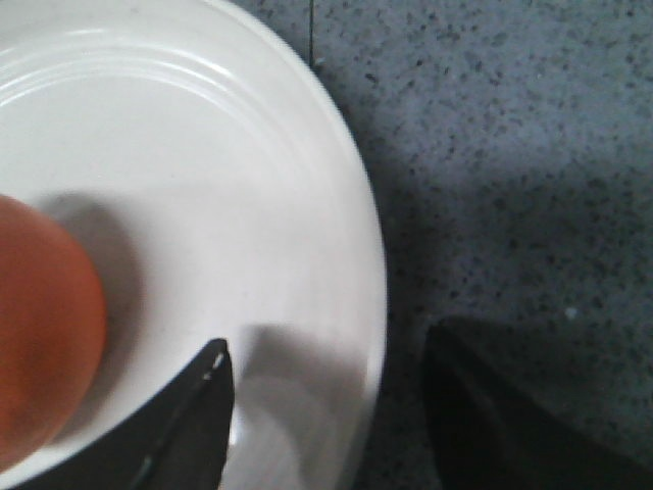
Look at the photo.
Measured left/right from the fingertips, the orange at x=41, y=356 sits 6.2cm left.
